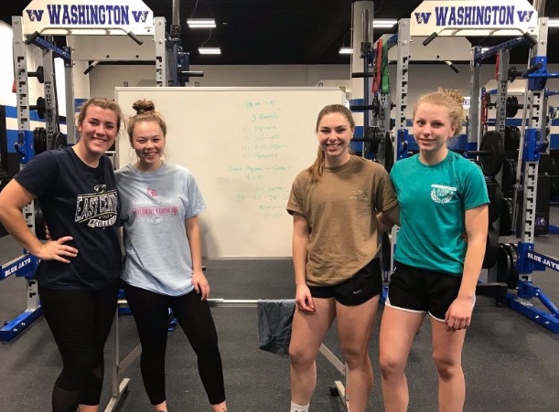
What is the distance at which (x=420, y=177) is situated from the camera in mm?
1707

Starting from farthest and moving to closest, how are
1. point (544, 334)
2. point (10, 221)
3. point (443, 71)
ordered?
point (443, 71), point (544, 334), point (10, 221)

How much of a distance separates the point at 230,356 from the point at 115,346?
2.84 feet

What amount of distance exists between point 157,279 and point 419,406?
148cm

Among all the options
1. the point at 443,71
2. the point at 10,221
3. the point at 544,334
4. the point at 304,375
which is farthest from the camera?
the point at 443,71

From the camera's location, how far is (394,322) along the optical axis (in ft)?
5.73

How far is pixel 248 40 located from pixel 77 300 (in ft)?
34.9

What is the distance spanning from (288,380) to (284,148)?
1278 millimetres

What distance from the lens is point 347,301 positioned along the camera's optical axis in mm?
1754

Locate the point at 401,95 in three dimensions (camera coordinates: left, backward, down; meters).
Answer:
(-0.90, -3.69, -0.82)

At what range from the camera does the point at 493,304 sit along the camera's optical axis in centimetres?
409

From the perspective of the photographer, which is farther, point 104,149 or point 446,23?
point 446,23

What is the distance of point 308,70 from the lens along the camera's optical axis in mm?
12699

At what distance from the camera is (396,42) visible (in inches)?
151

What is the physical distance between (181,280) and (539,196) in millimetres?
5995

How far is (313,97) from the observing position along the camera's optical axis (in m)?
2.49

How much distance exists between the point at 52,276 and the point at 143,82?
7.07 meters

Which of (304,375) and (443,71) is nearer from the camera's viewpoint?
(304,375)

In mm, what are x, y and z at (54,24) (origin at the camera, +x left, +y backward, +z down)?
(1583, -3387, -1279)

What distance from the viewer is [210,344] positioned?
6.28ft

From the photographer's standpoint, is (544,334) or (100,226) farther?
(544,334)

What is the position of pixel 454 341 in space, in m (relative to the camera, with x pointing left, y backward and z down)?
(-0.61, -1.70, 0.47)

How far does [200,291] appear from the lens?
6.40 feet
